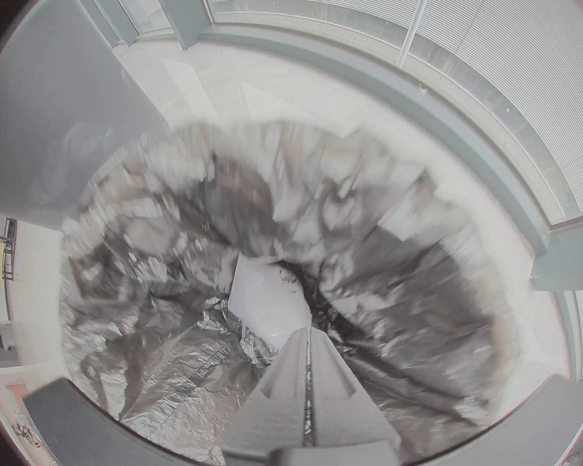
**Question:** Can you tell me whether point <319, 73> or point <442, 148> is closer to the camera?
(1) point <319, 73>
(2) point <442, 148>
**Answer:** (2) point <442, 148>

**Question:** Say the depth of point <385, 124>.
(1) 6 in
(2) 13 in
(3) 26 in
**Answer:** (2) 13 in

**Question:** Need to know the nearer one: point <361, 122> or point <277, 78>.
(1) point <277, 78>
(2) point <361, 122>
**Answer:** (2) point <361, 122>

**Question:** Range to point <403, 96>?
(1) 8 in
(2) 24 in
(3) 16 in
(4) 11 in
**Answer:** (4) 11 in

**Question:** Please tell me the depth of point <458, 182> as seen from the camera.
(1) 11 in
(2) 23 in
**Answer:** (1) 11 in

